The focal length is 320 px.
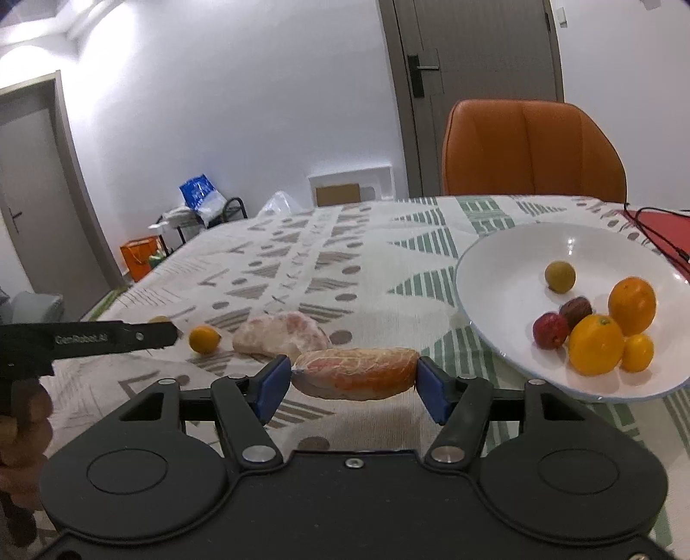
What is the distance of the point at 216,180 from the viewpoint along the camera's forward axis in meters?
1.801

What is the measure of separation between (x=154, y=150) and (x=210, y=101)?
22.95 inches

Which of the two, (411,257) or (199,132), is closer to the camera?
(411,257)

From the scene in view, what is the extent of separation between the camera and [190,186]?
64.92 inches

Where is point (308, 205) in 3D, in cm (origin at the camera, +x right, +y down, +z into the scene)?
(-26.5, -44.9, 178.2)

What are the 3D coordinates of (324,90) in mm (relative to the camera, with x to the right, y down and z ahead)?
(-157, -992, 1429)

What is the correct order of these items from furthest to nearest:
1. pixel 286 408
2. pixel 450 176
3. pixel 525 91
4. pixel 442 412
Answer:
1. pixel 525 91
2. pixel 450 176
3. pixel 286 408
4. pixel 442 412

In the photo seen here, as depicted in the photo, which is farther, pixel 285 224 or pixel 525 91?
pixel 525 91

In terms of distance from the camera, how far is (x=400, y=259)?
317mm

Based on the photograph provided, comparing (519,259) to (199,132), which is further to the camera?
(199,132)

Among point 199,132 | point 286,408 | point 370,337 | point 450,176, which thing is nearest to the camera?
point 286,408

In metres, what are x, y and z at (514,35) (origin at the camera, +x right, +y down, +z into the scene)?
(0.781, -1.222, 1.072)

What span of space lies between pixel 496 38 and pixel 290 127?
1187 millimetres

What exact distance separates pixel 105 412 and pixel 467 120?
2.493 ft

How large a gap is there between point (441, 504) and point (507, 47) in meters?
1.768

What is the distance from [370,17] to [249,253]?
1499mm

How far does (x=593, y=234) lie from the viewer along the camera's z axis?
0.774 ft

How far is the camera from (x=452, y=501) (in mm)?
43

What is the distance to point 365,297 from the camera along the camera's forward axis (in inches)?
10.76

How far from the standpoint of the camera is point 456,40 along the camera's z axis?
1165 mm

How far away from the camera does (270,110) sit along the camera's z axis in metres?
1.525

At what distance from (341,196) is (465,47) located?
3.408 ft

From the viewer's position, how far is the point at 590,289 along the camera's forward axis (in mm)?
219
